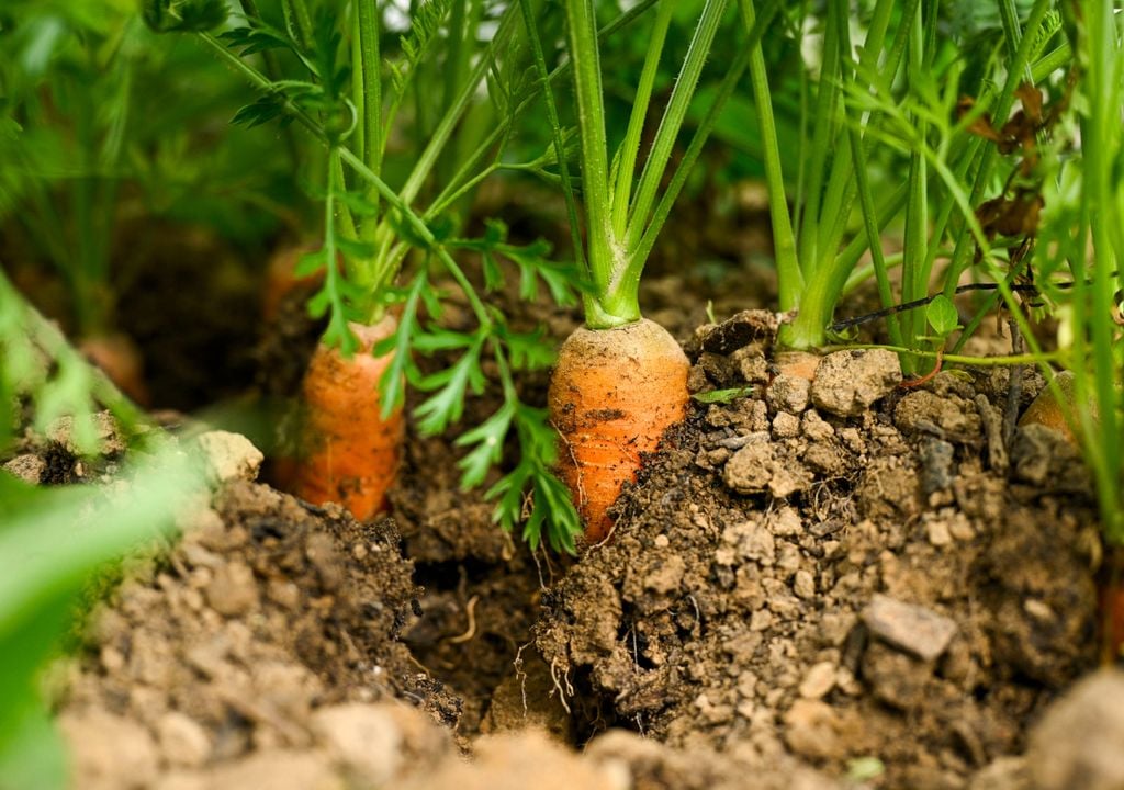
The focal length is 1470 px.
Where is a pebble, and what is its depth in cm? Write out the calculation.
Pixel: (908, 625)
Edges: (863, 609), (950, 641)
Span in the image = √((950 − 863)² + (641 − 609)²) = 93 px
Actual span ≈ 1.9 cm
Distance = focal length × actual span / span in the image = 1470 × 1.9 / 93 = 30.0 cm
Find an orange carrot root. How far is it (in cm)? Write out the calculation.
Pixel: (613, 409)
Edges: (586, 538), (642, 319)
Span in the image = √((642 − 586)² + (538 − 319)²) = 226 px
Actual span ≈ 5.7 cm
Distance = focal length × actual span / span in the image = 1470 × 5.7 / 226 = 37.1 cm
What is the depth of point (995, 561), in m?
0.313
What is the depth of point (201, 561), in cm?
31.6
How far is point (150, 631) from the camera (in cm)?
30.3
